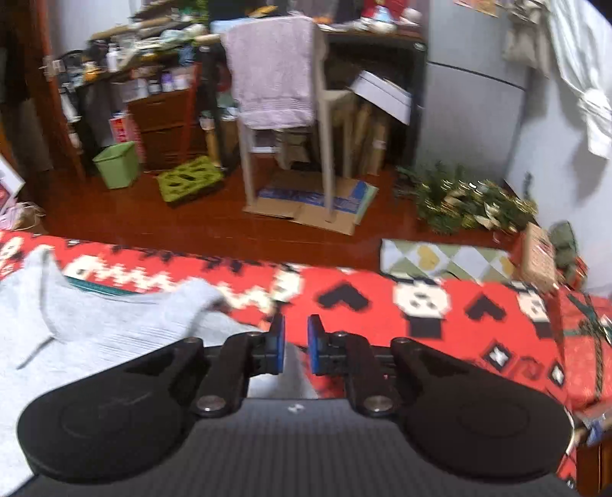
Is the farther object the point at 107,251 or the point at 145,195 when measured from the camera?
the point at 145,195

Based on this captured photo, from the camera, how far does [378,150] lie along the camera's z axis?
1290 millimetres

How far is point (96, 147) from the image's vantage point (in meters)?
1.759

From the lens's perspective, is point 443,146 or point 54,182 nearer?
point 443,146

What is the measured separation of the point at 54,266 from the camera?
257 mm

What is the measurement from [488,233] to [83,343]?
1.314 m

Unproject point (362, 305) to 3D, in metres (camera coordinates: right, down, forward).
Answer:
(0.053, 0.042, 0.219)

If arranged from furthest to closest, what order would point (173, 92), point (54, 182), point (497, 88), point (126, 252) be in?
1. point (54, 182)
2. point (173, 92)
3. point (497, 88)
4. point (126, 252)

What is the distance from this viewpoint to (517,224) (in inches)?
38.85

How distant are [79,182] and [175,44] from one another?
1.304 meters

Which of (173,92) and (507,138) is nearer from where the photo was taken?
(507,138)

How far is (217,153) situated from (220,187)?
0.702ft

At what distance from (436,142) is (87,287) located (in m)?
1.315

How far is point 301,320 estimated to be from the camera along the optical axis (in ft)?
0.697

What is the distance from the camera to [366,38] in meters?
0.916

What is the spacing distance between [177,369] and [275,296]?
0.547 ft

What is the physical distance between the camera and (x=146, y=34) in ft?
3.891

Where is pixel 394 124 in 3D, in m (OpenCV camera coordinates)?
(0.500, -0.635, 1.265)

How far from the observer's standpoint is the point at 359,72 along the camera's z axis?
111.8cm

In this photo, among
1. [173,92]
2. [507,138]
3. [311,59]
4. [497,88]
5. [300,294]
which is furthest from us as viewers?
[173,92]

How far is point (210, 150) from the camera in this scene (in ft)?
4.808

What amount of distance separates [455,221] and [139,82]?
1781mm

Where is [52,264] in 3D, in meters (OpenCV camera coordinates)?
(-0.301, 0.016, 0.257)
